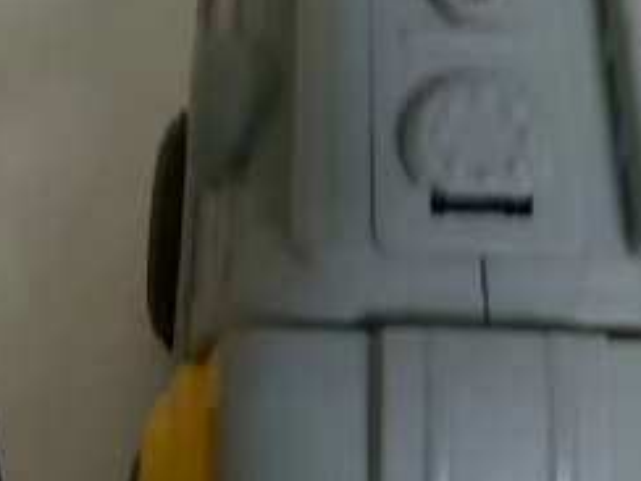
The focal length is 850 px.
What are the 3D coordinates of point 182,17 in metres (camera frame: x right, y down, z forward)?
(-0.023, -0.038, 0.143)

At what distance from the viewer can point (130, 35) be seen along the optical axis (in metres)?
0.141

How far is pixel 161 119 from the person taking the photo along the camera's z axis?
0.137 metres

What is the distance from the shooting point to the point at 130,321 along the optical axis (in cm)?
12.7

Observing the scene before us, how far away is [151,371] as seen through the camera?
0.411 feet

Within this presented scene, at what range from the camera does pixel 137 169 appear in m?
0.134

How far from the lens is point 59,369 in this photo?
4.87 inches

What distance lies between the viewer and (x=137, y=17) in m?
0.142

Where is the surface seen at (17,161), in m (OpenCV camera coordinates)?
(-0.047, -0.012, 0.132)

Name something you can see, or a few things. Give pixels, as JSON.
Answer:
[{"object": "grey-and-yellow plastic toy vehicle", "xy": [445, 261]}]

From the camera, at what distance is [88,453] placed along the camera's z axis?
121 millimetres
